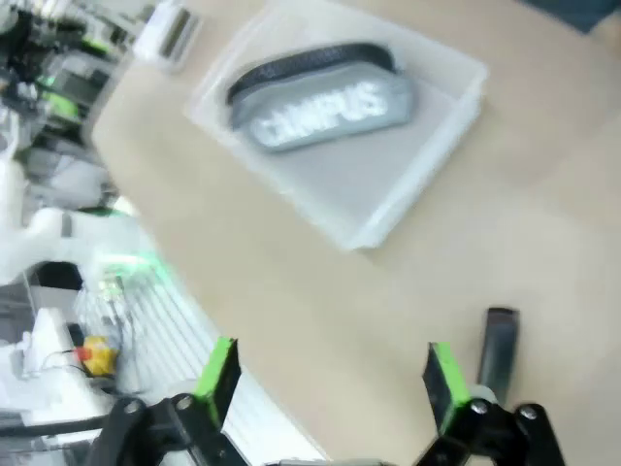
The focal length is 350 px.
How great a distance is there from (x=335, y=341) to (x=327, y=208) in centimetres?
14.8

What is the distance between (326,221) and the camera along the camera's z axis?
12.36 inches

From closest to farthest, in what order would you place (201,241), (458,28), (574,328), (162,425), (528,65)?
1. (162,425)
2. (574,328)
3. (528,65)
4. (458,28)
5. (201,241)

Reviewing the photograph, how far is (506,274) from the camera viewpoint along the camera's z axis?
29.9cm

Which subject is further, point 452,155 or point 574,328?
point 452,155

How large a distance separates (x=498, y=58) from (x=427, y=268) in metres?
0.25

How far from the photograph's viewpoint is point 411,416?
31.9 cm

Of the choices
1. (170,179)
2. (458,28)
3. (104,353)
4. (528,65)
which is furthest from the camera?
(104,353)

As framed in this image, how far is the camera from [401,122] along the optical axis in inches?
13.95

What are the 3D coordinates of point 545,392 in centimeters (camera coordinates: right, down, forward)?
(22.2, 14.4, 26.1)

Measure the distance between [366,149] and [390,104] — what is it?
6.3 cm

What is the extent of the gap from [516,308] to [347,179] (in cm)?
22.5

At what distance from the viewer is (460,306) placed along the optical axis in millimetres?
316

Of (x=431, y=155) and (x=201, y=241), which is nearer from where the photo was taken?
(x=431, y=155)

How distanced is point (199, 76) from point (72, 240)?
41.5 centimetres

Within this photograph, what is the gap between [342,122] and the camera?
0.37 m

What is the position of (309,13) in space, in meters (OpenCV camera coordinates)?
(-0.003, -0.288, 0.380)

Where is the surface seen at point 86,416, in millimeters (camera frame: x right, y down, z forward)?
(-548, 425, 660)

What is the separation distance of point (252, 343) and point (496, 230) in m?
0.31

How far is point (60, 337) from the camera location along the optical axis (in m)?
0.77

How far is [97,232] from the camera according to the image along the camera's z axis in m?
0.66

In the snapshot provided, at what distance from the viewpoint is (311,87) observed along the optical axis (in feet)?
1.12

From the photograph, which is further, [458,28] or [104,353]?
[104,353]
